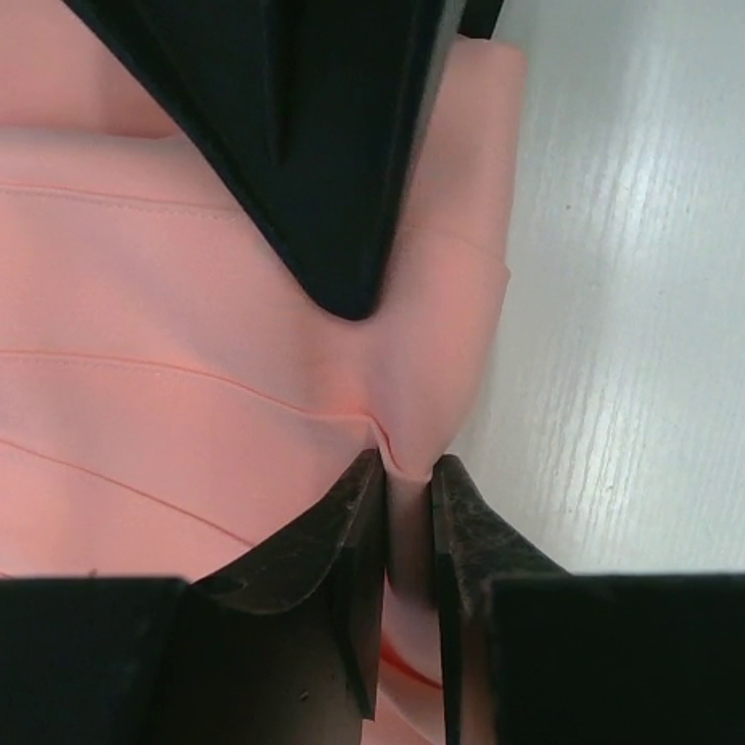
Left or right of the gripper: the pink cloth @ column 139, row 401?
Going by the photo, left.
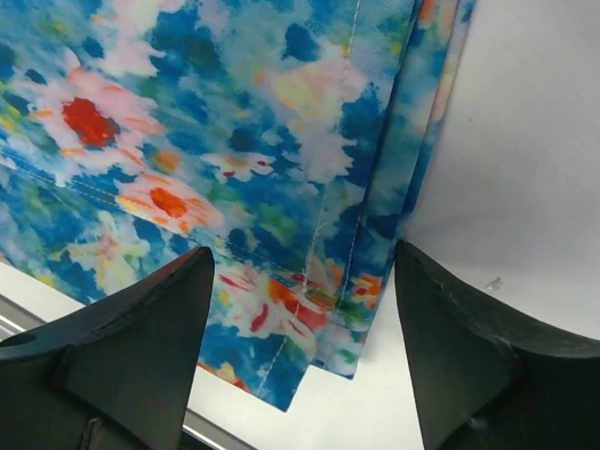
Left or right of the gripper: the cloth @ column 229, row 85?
Going by the photo, left.
